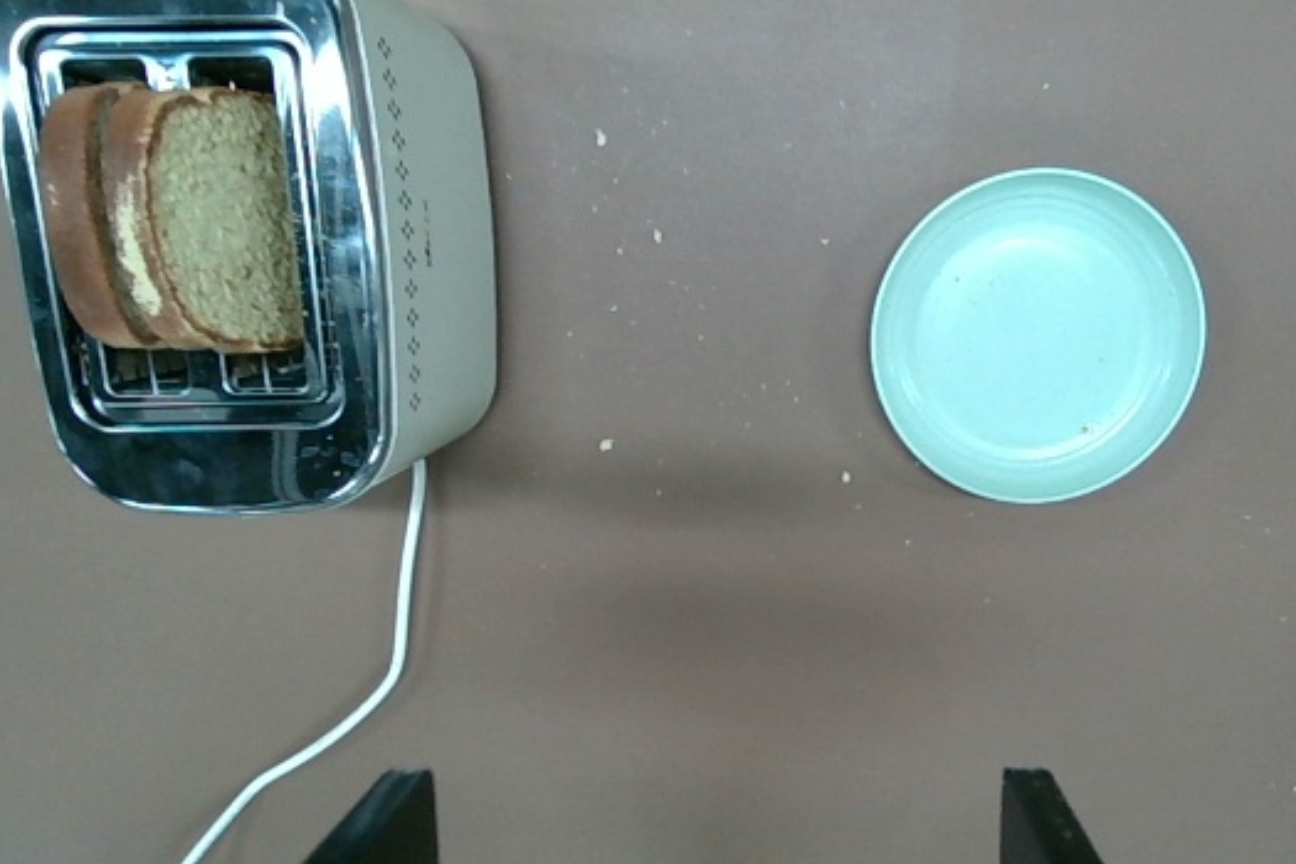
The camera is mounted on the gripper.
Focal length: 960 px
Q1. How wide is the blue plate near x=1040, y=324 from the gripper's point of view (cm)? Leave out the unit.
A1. 19.6

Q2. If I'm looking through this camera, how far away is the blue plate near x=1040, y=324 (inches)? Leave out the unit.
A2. 22.7

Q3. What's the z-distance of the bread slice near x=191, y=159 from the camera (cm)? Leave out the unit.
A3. 36.6

